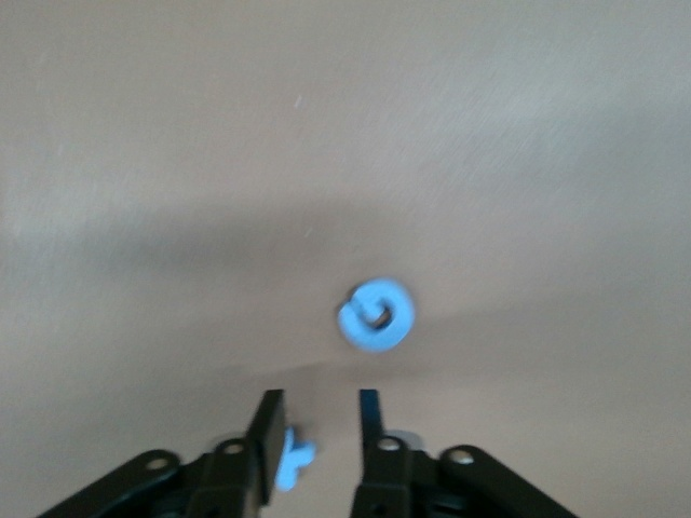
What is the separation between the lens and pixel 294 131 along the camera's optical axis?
0.184m

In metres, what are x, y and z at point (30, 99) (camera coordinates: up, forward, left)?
(0.070, 0.181, 0.139)

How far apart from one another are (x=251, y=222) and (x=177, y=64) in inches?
2.94

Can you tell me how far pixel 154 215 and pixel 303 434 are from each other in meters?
0.127

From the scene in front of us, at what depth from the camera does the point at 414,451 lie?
122 millimetres

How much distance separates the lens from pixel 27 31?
176 millimetres

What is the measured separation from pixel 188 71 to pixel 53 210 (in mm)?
88

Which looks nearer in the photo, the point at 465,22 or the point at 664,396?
the point at 465,22

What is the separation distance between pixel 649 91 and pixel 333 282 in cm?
16.4

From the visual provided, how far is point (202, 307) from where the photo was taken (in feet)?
0.644

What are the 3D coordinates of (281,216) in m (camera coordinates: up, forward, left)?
(0.020, 0.190, 0.030)

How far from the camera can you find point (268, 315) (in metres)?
0.197

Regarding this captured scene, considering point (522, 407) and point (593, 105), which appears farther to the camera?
point (522, 407)

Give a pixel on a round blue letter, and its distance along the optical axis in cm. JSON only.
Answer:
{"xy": [377, 315], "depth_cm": 19.1}

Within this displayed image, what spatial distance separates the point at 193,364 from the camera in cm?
20.1

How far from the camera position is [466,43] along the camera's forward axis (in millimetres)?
178

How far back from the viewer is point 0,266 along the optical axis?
0.193 meters

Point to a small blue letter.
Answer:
[289, 459]
